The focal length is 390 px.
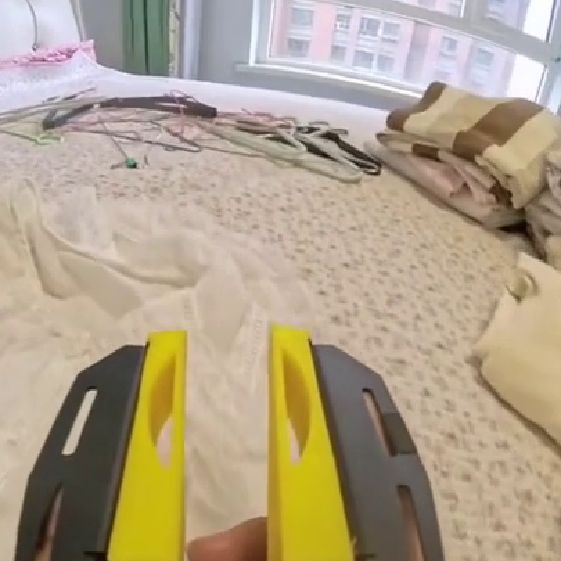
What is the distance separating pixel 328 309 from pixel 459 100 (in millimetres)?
692

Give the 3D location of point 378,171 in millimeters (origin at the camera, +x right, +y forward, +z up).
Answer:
(242, 937, 270)

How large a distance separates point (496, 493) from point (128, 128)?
1188 mm

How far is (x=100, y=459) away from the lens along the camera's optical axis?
0.067 metres

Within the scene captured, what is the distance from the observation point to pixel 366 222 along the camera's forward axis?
71.1 centimetres

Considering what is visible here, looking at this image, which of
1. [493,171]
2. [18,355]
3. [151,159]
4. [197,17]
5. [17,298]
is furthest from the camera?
[197,17]

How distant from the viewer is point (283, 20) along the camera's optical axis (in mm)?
2498

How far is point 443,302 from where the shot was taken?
53.2 cm

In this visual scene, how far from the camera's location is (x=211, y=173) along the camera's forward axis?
2.684 ft

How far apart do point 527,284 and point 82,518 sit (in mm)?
550

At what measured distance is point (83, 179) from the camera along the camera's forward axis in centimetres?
74.5

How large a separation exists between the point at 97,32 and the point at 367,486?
9.696 ft

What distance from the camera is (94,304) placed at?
42.8 cm

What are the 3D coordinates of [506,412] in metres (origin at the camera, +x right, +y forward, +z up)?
(0.253, 0.376, -0.134)

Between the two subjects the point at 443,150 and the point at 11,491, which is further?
the point at 443,150

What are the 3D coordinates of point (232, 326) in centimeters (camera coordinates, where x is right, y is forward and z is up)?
(-5.4, 43.1, -5.0)

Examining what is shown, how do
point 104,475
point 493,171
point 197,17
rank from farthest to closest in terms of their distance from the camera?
point 197,17 → point 493,171 → point 104,475

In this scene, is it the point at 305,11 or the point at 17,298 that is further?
the point at 305,11

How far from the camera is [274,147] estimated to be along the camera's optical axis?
958mm

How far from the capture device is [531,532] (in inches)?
10.12

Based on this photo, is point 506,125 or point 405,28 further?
point 405,28

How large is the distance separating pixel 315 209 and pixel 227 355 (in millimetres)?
409

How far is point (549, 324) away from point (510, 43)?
2.895m
